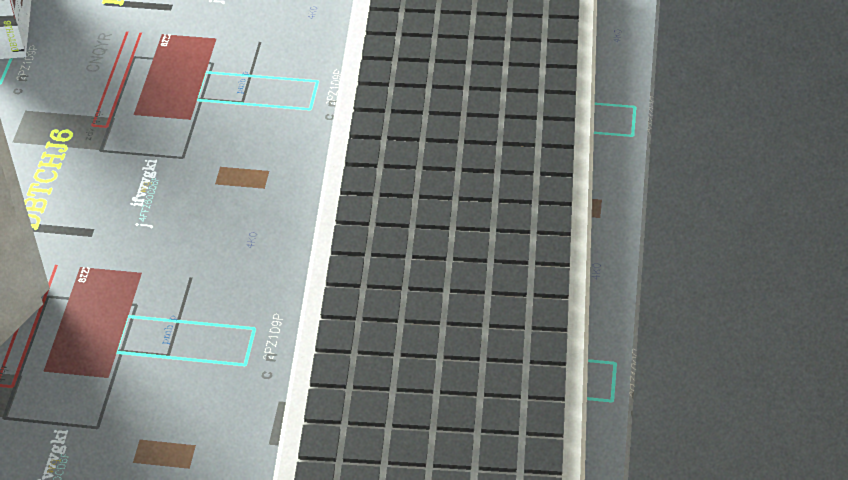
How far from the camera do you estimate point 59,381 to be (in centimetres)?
76.2

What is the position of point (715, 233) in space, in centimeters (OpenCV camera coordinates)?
(30.9, -0.7, 180.2)

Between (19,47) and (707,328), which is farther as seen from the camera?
(707,328)

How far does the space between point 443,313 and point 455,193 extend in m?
0.07

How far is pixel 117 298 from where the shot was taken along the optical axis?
0.79 meters

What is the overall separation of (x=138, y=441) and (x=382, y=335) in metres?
0.12

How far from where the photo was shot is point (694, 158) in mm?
1875

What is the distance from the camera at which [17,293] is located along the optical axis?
771 millimetres

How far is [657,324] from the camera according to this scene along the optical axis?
1723mm

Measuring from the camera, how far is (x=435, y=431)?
724 millimetres

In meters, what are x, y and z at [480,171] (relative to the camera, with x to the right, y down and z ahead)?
(0.027, -0.033, 0.822)

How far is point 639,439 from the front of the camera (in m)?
1.63

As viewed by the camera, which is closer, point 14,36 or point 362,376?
point 362,376

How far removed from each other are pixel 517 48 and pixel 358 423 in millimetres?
245

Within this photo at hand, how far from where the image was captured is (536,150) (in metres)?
0.83

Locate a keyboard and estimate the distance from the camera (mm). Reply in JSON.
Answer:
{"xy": [451, 249], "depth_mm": 791}

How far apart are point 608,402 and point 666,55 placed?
1285 millimetres

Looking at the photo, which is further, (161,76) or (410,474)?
(161,76)
